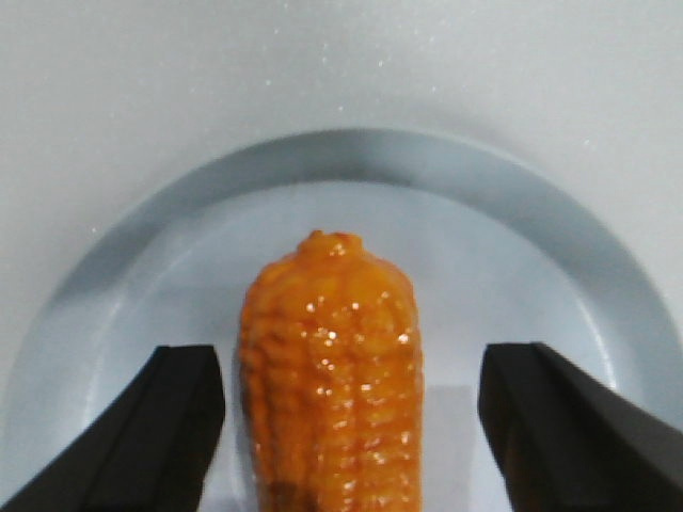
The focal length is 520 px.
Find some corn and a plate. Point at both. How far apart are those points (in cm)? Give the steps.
Corn: pixel (331, 351), depth ≈ 11.3 cm
Plate: pixel (506, 260), depth ≈ 14.9 cm
Gap in the image plane ≈ 5.2 cm
Depth gap = 14.9 - 11.3 = 3.6 cm
Distance = √(gap in the image plane² + depth gap²) = √(5.2² + 3.6²) = 6.3 cm
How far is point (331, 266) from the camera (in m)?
0.123
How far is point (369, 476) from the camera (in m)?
0.115
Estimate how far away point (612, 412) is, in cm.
8.2
